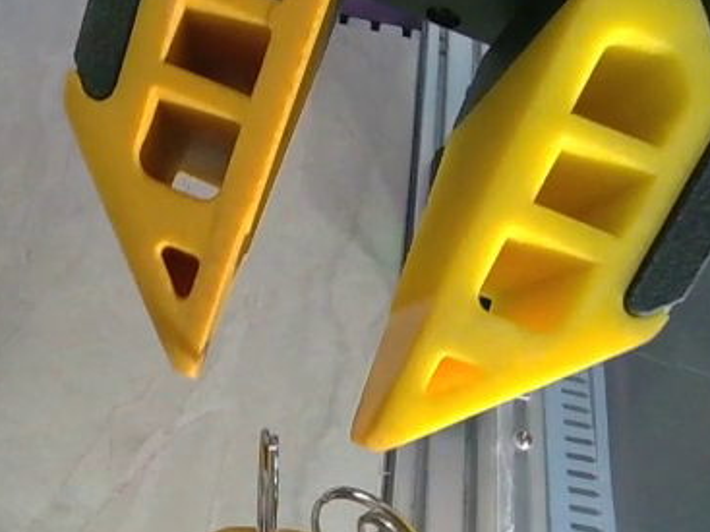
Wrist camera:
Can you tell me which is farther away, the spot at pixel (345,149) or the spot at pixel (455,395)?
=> The spot at pixel (345,149)
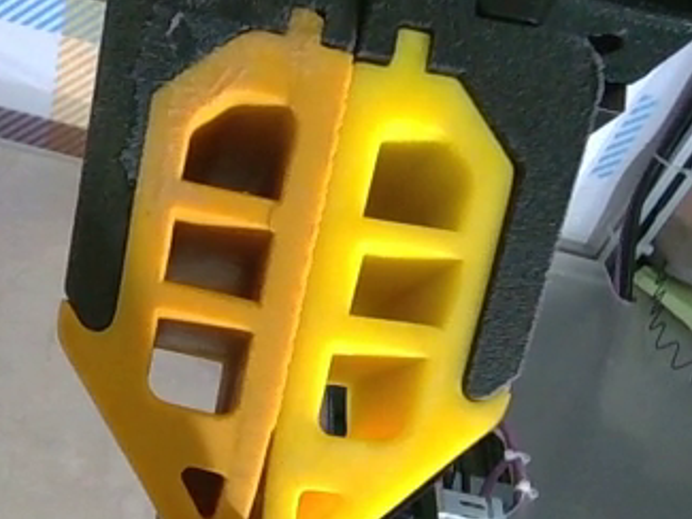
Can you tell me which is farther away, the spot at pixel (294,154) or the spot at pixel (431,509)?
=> The spot at pixel (431,509)
